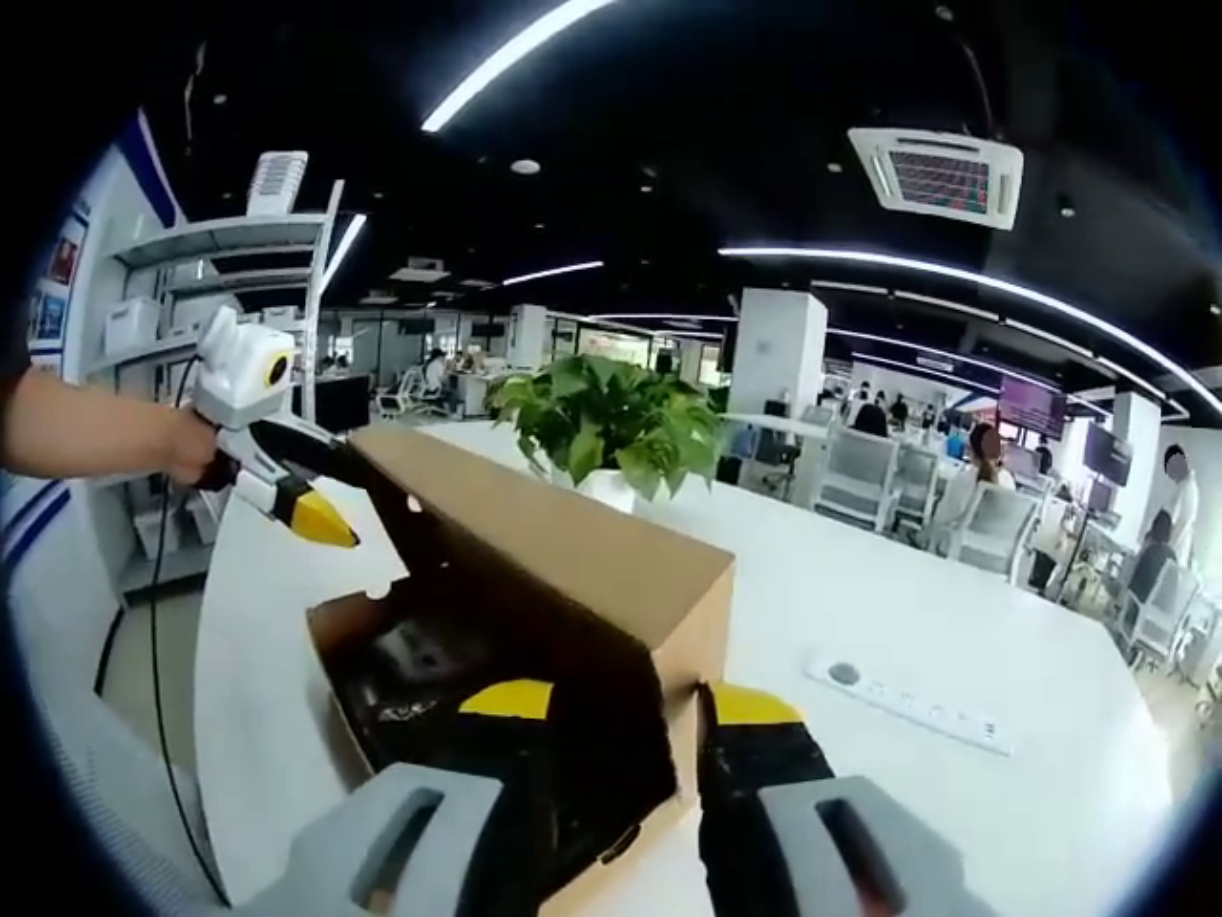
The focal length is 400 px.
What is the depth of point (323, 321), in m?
4.63
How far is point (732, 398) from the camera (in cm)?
557.8
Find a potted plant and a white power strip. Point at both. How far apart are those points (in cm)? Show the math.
Potted plant: pixel (621, 428), depth ≈ 59.4 cm
White power strip: pixel (923, 711), depth ≈ 30.6 cm
Difference in the image plane ≈ 47.3 cm
Depth difference = 59.4 - 30.6 = 28.8 cm
Distance = √(difference in the image plane² + depth difference²) = √(47.3² + 28.8²) = 55.4 cm
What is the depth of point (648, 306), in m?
5.87
